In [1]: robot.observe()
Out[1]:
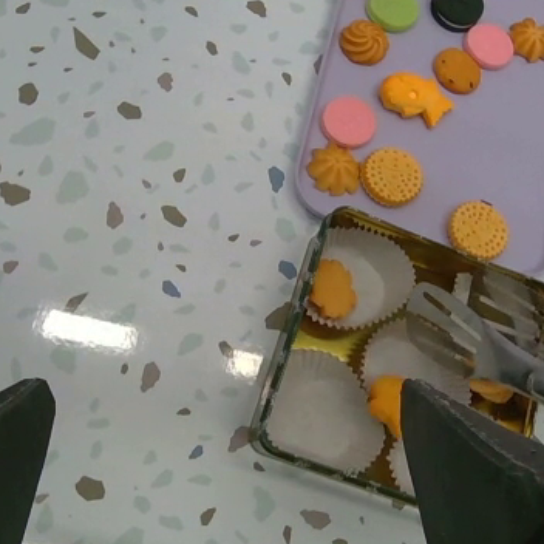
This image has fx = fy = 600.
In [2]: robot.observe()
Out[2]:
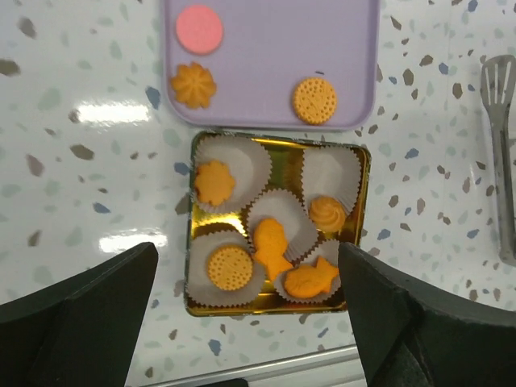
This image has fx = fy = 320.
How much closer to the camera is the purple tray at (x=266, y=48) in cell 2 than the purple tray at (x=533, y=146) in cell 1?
7.5 inches
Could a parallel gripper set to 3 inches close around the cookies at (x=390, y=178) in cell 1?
Yep
